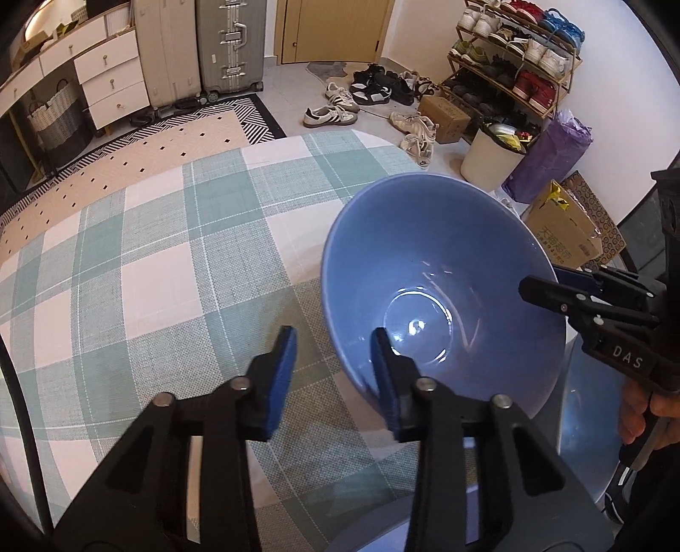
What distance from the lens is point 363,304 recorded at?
0.657 ft

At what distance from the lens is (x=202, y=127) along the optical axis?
48.52 inches

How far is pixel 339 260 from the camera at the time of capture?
0.16m

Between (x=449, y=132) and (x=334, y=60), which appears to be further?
(x=334, y=60)

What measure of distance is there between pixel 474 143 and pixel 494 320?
134.2 cm

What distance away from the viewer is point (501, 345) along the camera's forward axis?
192mm

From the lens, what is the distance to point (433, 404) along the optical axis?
68 mm

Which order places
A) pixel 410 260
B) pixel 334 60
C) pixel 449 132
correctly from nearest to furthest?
pixel 410 260 → pixel 449 132 → pixel 334 60

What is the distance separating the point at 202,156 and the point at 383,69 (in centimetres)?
176.2

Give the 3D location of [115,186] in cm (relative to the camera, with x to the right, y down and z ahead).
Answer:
(-112.3, -41.3, 95.0)

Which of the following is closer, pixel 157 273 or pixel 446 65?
pixel 157 273

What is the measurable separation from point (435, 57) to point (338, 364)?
7.998 ft

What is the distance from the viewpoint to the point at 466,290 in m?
0.23

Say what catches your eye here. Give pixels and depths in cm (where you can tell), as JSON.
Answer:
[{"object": "checked tablecloth", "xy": [170, 254], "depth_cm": 23.9}, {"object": "shoe rack", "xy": [510, 55]}, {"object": "pale blue plate", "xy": [590, 403]}, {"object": "large blue bowl", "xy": [425, 263], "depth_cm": 23.4}]

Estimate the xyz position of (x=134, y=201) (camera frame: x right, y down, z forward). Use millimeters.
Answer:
(-261, -86, 263)

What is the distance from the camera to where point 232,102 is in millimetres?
1403

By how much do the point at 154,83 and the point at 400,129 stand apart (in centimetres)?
163.1

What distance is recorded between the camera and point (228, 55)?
3.721 ft
